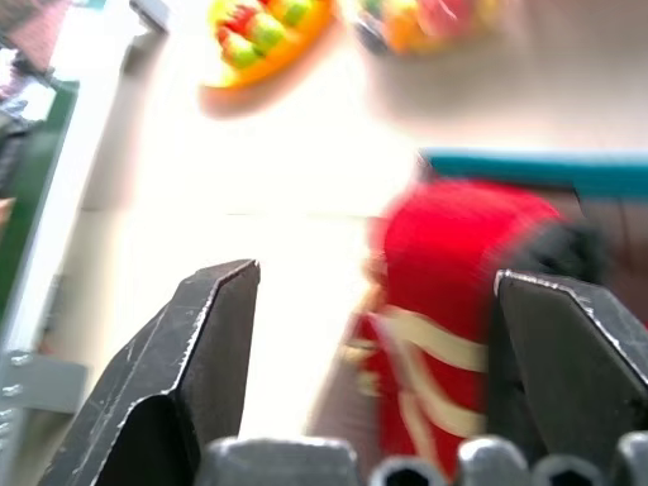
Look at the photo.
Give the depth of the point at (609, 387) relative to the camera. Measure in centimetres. Around 6.5 cm
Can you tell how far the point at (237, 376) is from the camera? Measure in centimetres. Around 8.1 cm
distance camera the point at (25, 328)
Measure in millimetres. Around 402 mm
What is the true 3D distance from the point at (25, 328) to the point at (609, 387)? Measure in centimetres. Around 43.7 cm
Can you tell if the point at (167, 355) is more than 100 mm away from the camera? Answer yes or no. No
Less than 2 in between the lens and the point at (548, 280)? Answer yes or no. No
